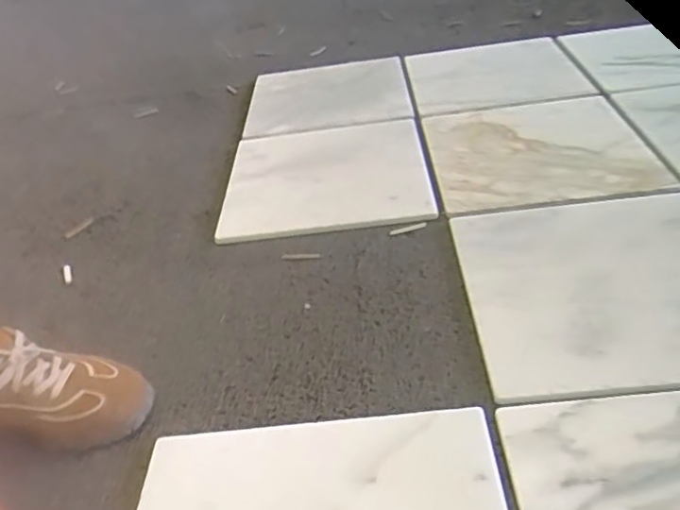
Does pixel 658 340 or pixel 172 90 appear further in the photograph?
pixel 172 90

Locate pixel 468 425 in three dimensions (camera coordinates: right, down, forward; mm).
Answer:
(114, 151, 561)

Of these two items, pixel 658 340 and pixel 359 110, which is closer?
pixel 658 340

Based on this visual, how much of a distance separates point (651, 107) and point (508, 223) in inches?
17.13

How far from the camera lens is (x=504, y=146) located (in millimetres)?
961

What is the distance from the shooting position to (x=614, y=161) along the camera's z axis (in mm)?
904

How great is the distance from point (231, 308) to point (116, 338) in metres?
0.135

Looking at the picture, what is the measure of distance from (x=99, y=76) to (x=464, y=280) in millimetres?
1016

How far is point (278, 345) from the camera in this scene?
2.248 ft

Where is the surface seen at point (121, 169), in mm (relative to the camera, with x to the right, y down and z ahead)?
(-353, -138, 1024)

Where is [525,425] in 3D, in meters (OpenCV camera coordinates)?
(0.161, 0.148, 0.552)

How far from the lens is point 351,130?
1.057 meters

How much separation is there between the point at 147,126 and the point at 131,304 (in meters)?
0.485

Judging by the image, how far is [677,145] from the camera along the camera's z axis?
3.164 feet

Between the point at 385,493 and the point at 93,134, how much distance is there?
2.908 ft

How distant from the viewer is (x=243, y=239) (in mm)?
844

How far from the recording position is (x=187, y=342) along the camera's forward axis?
70.7 cm

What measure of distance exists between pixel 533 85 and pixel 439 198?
0.402 metres

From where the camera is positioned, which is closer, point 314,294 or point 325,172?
point 314,294

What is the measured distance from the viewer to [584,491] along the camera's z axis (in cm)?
49.8

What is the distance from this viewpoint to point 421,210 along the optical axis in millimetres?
848

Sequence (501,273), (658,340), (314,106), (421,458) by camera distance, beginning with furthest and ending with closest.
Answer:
(314,106), (501,273), (658,340), (421,458)

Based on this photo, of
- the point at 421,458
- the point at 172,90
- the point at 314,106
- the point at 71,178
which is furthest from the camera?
the point at 172,90
